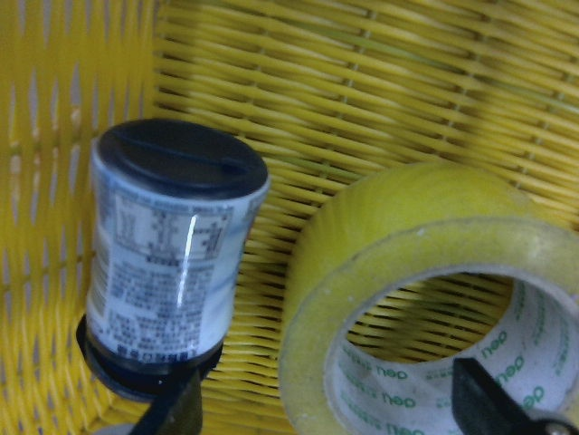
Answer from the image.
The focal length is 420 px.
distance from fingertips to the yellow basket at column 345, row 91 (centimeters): 10
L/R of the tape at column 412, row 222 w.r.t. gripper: right
